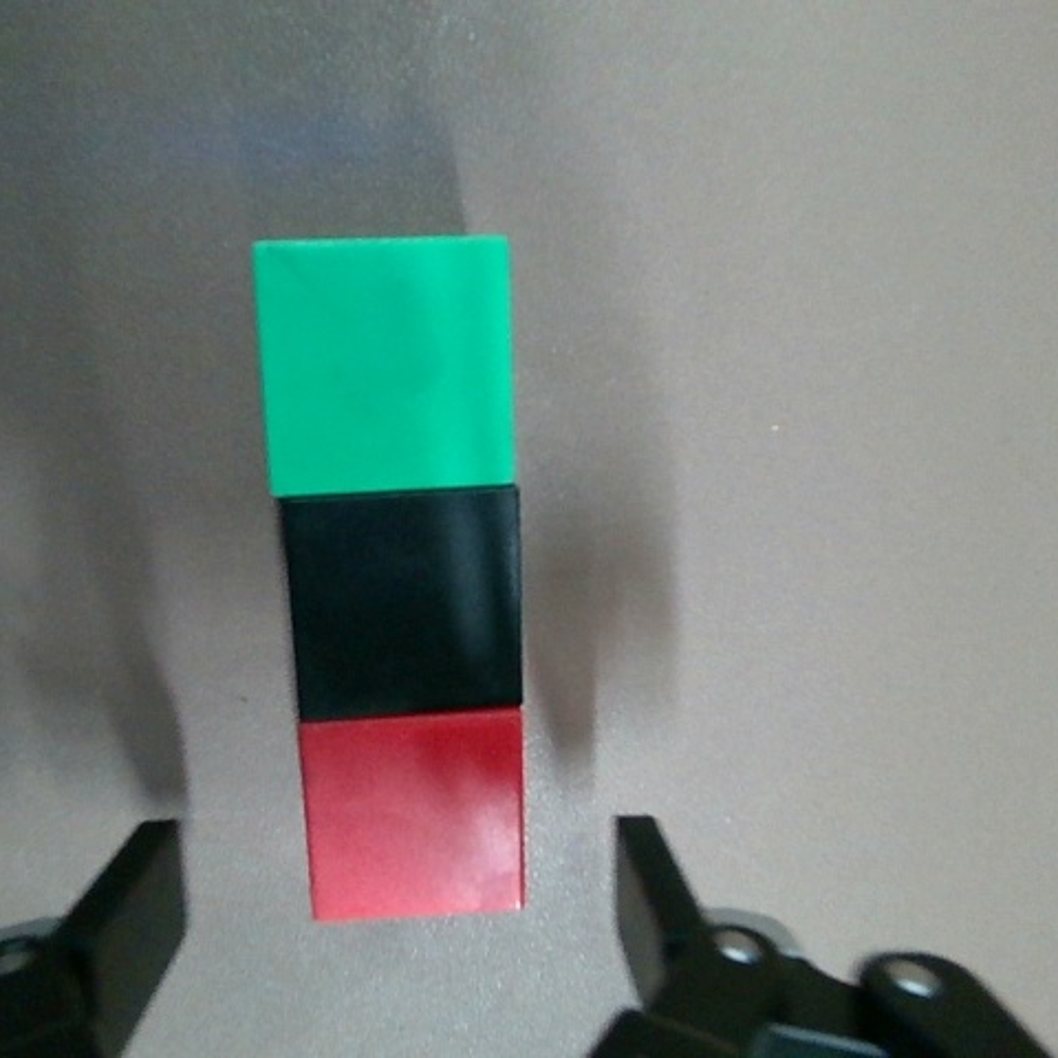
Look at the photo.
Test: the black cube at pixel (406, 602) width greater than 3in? Nope.
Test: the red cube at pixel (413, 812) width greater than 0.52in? Yep.
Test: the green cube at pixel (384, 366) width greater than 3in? Nope.
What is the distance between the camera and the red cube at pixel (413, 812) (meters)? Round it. 0.13m.
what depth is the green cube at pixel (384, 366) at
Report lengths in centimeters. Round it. 11cm.
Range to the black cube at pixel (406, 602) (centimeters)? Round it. 12cm.
